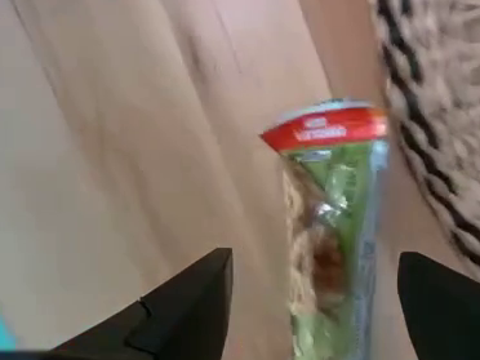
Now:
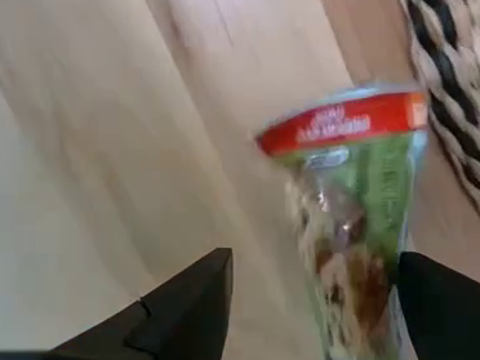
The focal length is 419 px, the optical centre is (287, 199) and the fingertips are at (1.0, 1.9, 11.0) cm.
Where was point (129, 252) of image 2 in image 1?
[147, 238]
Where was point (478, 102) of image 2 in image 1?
[438, 131]
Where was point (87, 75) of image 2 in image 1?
[123, 90]
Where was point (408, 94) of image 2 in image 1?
[373, 110]
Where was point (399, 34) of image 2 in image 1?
[375, 74]
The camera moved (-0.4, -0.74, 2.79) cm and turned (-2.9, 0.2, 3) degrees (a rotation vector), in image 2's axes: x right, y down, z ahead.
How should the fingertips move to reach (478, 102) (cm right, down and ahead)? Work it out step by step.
Same point in image 1: (438, 131)
Lens distortion: small
With the camera's turn undone = (438, 131) rotated by (2.9, -0.2, -3) degrees = (434, 101)
Shift in x = 434 - 478 = -44 px
Pixels from centre = 434 - 287 = 147 px
Depth = (focal length * move right - pixels from centre * move ahead) / shift = (419 * (-0.4) - 147 * 2.79) / (-44) = (-167.6 - 410.13) / (-44) = -577.73 / (-44) = 13.1 cm
Right of the camera = (x - centre x) * depth / focal length = (478 - 287) * 13.1 / 419 = 6.0 cm
Down from the camera = (y - centre y) * depth / focal length = (102 - 199) * 13.1 / 419 = -3.0 cm
Offset = (right, down, depth) - fingertips = (6.0, -3.0, 13.1) - (1.0, 1.9, 11.0) = (5.0, -4.9, 2.1) cm
Between the fingers? no
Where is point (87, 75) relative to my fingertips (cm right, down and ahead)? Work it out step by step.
Same point in image 1: (123, 90)
Lens distortion: small
With the camera's turn undone = (123, 90) rotated by (2.9, -0.2, -3) degrees = (113, 76)
Shift in x = 113 - 87 = 26 px
Pixels from centre = 113 - 287 = -174 px
Depth = (focal length * move right - pixels from centre * move ahead) / shift = (419 * (-0.4) - (-174) * 2.79) / 26 = (-167.6 - (-485.46)) / 26 = 317.86 / 26 = 12.2 cm
Right of the camera = (x - centre x) * depth / focal length = (87 - 287) * 12.2 / 419 = -5.8 cm
Down from the camera = (y - centre y) * depth / focal length = (75 - 199) * 12.2 / 419 = -3.6 cm
Offset = (right, down, depth) - fingertips = (-5.8, -3.6, 12.2) - (1.0, 1.9, 11.0) = (-6.8, -5.5, 1.2) cm
Between the fingers? no
